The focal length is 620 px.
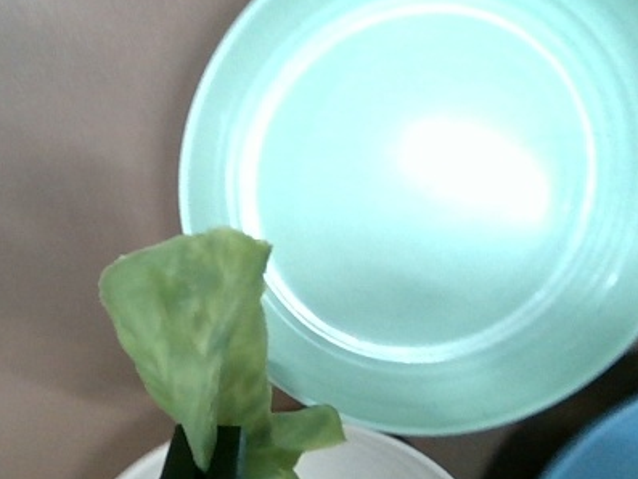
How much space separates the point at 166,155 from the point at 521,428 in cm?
20.1

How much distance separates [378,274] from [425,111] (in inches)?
2.67

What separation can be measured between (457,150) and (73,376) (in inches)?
7.46

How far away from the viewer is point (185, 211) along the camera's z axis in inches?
8.99

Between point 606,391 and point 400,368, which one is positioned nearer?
point 400,368

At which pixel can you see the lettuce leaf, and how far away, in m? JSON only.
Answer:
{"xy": [195, 336], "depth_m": 0.138}

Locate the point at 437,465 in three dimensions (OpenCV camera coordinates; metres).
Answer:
(0.054, 0.104, 0.293)

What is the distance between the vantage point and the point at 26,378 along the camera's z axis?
0.26m

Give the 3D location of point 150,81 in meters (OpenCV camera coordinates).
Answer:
(-0.068, -0.063, 0.244)

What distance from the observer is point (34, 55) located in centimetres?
23.6

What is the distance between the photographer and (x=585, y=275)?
26.9cm

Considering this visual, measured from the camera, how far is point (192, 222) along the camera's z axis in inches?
9.11

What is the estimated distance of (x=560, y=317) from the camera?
272 mm

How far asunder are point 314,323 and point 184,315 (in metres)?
0.13

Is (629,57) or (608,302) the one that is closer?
(629,57)

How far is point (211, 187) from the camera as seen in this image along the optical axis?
23.7 centimetres

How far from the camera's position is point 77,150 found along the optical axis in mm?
245

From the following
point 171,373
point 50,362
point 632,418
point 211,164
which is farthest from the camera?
point 632,418
